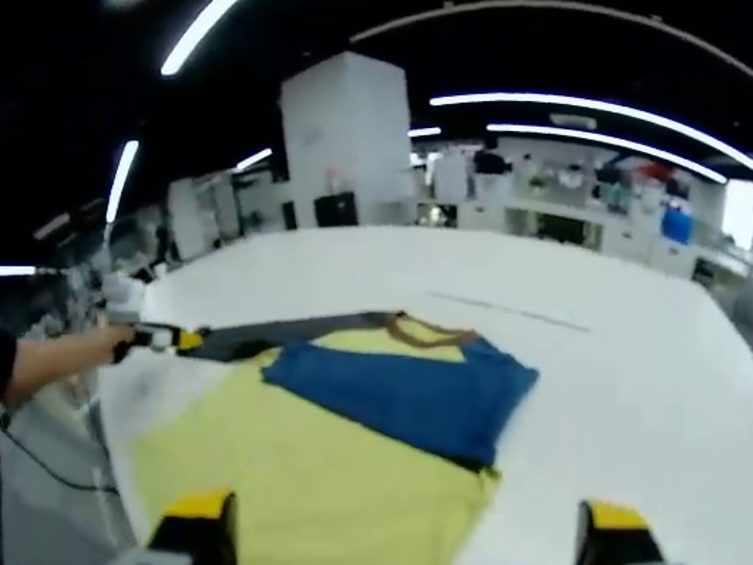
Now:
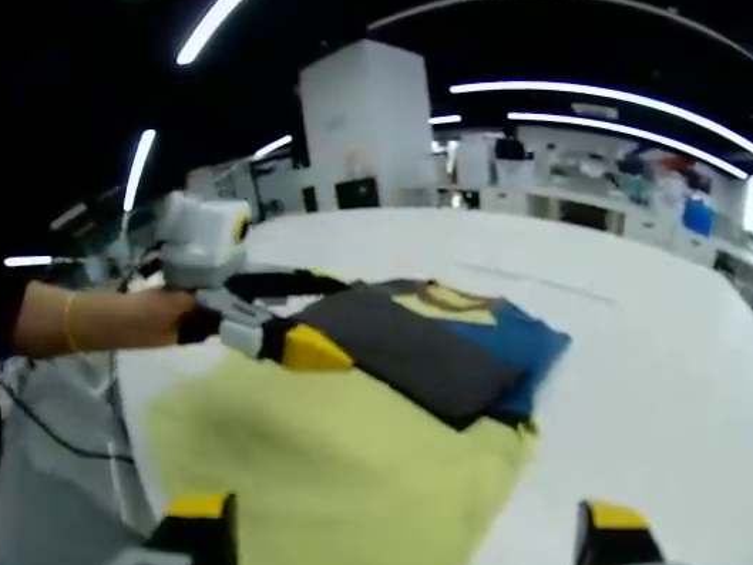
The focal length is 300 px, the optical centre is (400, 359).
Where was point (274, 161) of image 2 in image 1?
[254, 174]
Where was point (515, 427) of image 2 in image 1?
[479, 471]
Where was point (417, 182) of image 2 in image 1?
[396, 197]
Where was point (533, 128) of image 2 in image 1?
[512, 139]
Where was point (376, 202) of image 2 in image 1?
[354, 218]
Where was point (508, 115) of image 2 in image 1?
[488, 127]
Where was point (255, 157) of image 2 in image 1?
[236, 169]
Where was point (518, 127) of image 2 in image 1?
[498, 138]
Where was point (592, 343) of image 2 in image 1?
[564, 373]
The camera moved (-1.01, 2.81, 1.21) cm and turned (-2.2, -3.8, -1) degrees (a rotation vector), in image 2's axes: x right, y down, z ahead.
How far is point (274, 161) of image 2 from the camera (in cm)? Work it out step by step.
Match in image 1: (254, 174)
Lens distortion: too large to triangulate
Depth ≈ 403.0 cm
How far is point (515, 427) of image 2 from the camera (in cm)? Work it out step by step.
Match in image 1: (479, 471)
Lens distortion: too large to triangulate
Depth ≈ 21.8 cm
